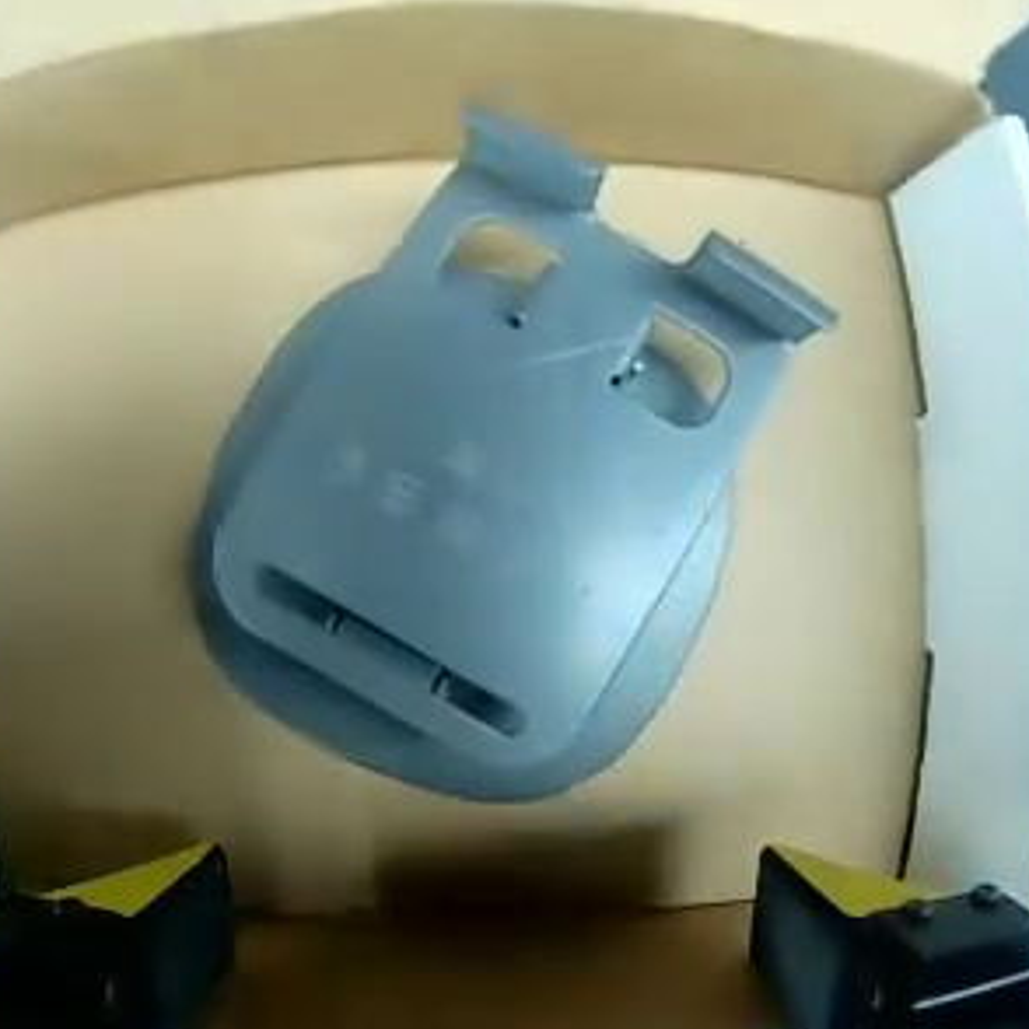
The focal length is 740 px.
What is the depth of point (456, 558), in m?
0.103
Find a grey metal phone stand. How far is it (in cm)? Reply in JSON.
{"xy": [460, 533], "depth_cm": 10.3}
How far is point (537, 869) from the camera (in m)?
0.128
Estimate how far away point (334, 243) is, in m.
0.117
